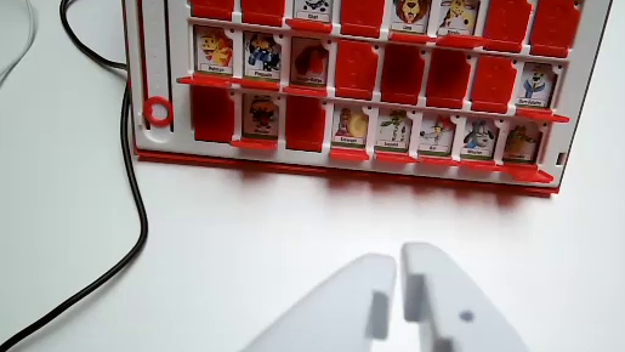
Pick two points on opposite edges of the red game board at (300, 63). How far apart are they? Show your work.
Real span ≈ 30.5 cm
Edge pixels: (130, 62), (592, 65)
Apparent span = √((592 - 130)² + (65 - 62)²) = 462 px
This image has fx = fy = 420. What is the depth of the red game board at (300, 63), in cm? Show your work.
Depth = focal length × real span / apparent span = 420 × 30.5 / 462 = 27.7 cm
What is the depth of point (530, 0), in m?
0.27
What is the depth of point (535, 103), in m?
0.29
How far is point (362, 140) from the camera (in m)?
0.30
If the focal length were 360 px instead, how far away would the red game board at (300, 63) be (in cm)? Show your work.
Depth = focal length × real span / apparent span = 360 × 30.5 / 462 = 23.8 cm
